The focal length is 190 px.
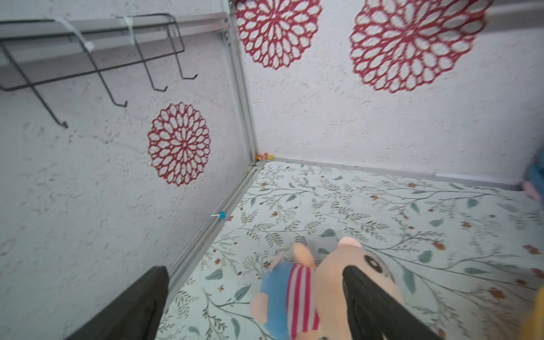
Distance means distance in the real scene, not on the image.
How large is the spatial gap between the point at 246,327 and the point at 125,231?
246mm

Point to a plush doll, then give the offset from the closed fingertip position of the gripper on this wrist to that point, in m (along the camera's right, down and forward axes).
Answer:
(294, 295), offset (0.042, 0.091, 0.131)

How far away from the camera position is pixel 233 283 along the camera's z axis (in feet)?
1.063

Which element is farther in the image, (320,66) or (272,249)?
(320,66)

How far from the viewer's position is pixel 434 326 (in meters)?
0.242

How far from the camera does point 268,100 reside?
0.573 meters

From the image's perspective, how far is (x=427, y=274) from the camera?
0.948 ft

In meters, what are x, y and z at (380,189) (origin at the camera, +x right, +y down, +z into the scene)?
(0.281, 0.046, 0.437)

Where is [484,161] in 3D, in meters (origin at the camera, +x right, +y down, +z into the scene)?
(0.494, -0.015, 0.415)

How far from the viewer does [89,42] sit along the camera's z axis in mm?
237

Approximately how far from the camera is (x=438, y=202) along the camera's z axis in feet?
1.265

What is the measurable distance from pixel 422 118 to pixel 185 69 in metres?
0.525

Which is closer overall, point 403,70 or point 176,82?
point 176,82

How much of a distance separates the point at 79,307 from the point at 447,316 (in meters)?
0.514

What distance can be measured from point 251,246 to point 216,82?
1.197ft

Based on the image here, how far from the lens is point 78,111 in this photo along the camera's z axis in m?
0.251

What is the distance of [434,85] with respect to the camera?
39.4cm

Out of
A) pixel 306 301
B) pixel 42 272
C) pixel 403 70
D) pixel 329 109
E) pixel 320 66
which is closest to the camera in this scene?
pixel 306 301
